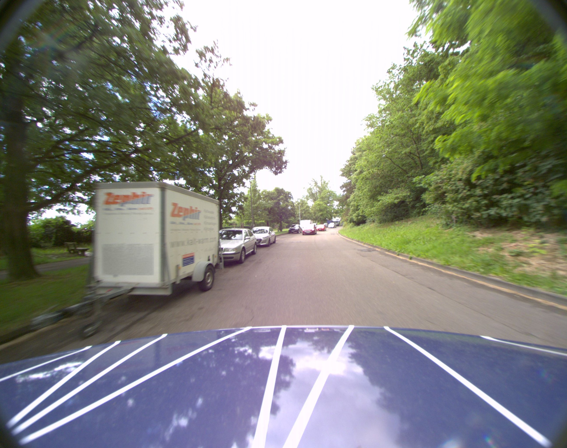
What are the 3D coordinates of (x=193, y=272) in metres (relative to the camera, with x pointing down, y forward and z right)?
(1.07, 4.67, -2.13)

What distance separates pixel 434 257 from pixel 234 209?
1817 cm

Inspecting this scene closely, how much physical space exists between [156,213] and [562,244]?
9276 mm

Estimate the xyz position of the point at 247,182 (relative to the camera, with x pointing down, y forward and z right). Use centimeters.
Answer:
(-479, 2176, -405)

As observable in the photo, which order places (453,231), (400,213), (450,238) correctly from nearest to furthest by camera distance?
1. (450,238)
2. (453,231)
3. (400,213)

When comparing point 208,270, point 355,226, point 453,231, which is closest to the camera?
point 208,270

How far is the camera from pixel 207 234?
17.7ft

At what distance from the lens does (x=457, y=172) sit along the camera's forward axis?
778 cm

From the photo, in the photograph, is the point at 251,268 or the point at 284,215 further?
the point at 284,215

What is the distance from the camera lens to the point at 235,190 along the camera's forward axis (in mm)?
18137

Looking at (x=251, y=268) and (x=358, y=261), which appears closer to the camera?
(x=251, y=268)

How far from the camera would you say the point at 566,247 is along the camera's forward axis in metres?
4.81

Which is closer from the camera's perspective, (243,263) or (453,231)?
(243,263)

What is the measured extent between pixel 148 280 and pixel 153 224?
39.2 inches

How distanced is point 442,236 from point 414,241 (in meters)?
1.21

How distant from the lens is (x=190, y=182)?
8.08 meters

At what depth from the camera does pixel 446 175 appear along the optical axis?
8.29m

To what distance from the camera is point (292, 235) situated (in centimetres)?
2958

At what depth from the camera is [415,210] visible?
1696 cm

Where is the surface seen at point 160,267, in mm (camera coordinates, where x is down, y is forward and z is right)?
(735, 3562, -2220)

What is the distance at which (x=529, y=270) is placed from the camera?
465cm

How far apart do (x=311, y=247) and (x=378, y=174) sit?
11730 millimetres

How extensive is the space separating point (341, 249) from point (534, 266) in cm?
805
